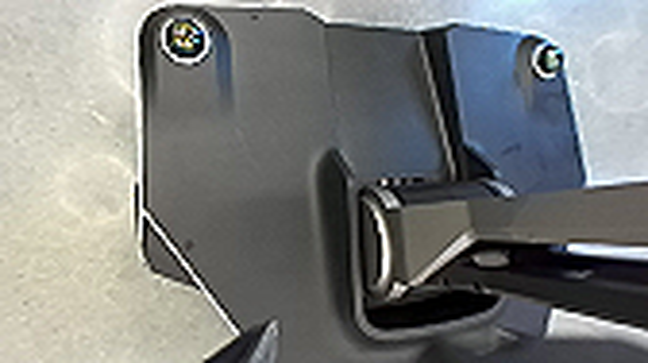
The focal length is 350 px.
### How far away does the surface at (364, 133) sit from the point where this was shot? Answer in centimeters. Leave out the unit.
49.1

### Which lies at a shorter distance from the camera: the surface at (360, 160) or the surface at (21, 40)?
surface at (360, 160)

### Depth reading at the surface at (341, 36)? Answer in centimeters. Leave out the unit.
52.0

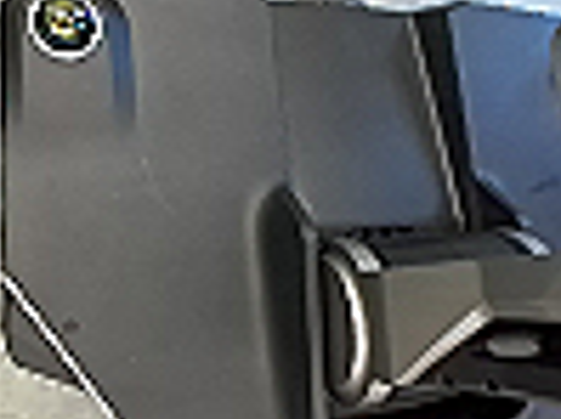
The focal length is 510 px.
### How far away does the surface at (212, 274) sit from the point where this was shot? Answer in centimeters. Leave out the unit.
39.9

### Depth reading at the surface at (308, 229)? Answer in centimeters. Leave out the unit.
38.8

